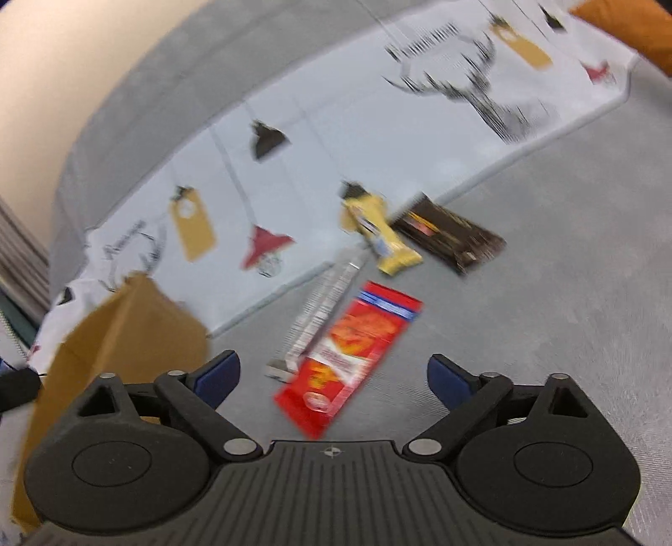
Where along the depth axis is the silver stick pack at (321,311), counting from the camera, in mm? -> Maybe 302 mm.
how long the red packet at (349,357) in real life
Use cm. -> Around 14.2 cm, longest side.
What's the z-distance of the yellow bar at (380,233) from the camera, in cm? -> It's roughly 30.6 cm from the lens.
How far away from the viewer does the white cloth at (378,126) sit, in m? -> The camera is 0.383 m from the white cloth at (378,126).
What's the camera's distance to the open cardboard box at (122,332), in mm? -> Estimated at 250 mm.
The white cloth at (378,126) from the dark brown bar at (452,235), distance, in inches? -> approx 8.3 in
